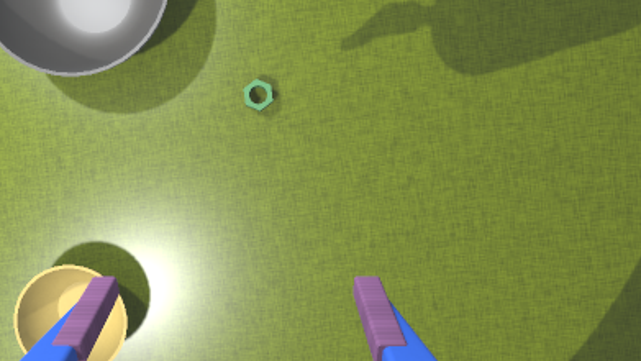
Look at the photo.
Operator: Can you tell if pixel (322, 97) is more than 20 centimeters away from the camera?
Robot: yes
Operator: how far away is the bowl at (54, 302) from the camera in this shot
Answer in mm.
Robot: 351 millimeters
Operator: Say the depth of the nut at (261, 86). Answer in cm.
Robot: 35.5 centimeters
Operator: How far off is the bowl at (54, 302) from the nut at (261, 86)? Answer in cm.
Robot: 29.1 centimeters
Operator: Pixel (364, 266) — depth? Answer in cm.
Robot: 39.8 centimeters
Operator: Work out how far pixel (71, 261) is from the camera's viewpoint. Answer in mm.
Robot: 356 millimeters
